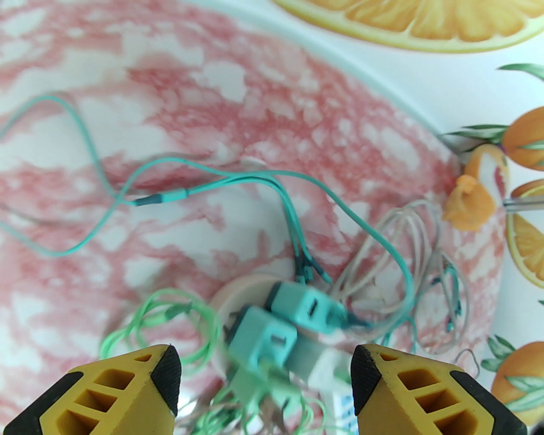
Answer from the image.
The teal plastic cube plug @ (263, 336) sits 168 millimetres from the camera.
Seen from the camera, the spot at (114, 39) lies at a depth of 192 millimetres.
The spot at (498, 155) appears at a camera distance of 346 millimetres.
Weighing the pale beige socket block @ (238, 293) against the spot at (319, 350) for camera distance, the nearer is the spot at (319, 350).
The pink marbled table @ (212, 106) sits 233 millimetres from the camera.
